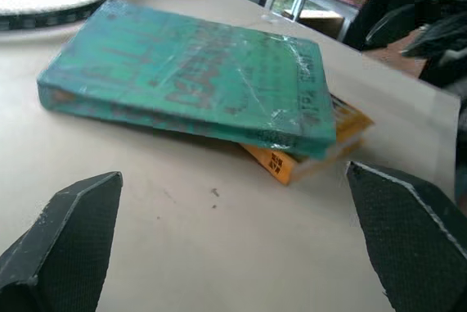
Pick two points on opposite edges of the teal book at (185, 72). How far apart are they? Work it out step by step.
Actual span ≈ 23.8 cm
Opposite edges: (62, 51), (330, 98)
Apparent span = sqrt((330 - 62)^2 + (98 - 51)^2) = 272 px
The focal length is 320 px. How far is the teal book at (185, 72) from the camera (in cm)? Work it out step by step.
Depth = focal length * actual span / apparent span = 320 * 23.8 / 272 = 28.0 cm
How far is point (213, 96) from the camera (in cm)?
26.2
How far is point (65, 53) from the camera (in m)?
0.276
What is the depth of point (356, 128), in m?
0.314
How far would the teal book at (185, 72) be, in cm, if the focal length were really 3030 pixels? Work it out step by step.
Depth = focal length * actual span / apparent span = 3030 * 23.8 / 272 = 265.1 cm
